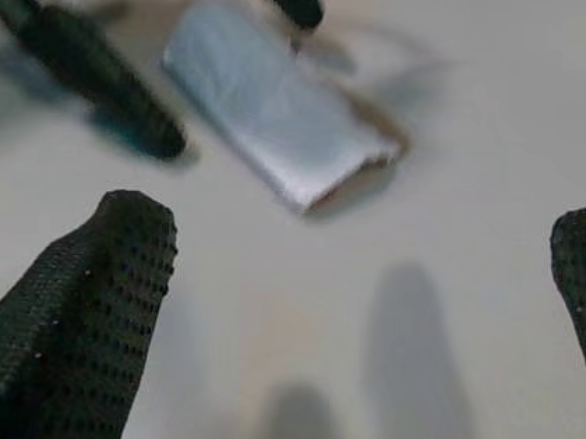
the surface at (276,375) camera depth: 5.6 inches
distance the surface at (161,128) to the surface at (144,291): 4.1 inches
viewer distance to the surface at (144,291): 3.5 inches
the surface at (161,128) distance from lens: 7.2 inches
